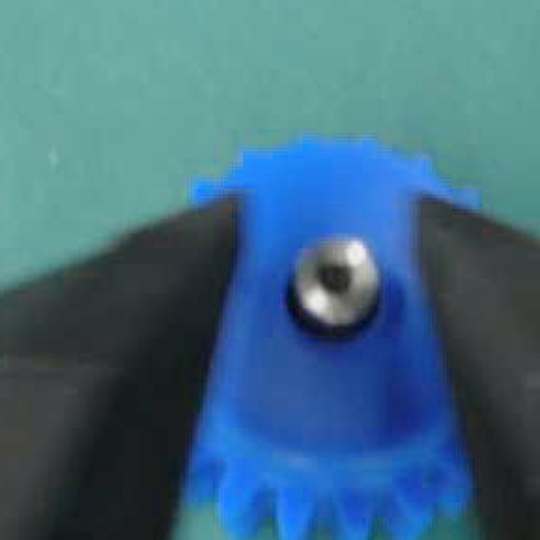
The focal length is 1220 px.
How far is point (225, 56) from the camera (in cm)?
23.9
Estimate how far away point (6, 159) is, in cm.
22.9
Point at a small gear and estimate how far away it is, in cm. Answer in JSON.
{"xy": [326, 428], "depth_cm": 16.5}
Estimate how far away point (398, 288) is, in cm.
17.3
